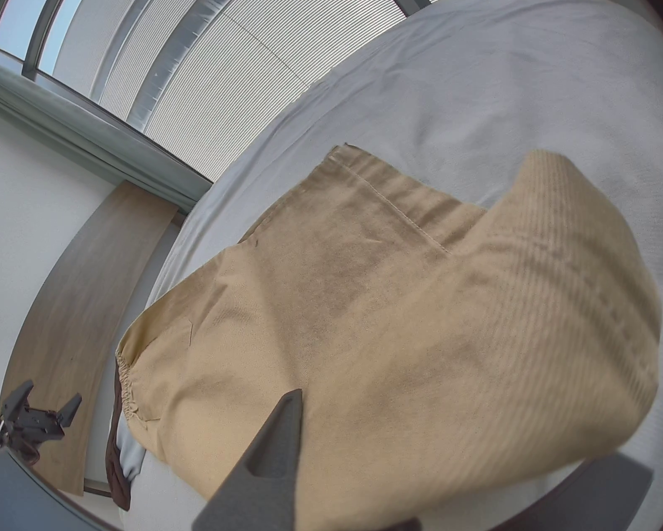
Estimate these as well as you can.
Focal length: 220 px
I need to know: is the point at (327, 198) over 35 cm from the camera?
no
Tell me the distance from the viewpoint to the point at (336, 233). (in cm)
about 13.0 cm
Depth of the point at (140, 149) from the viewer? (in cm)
about 78.7 cm
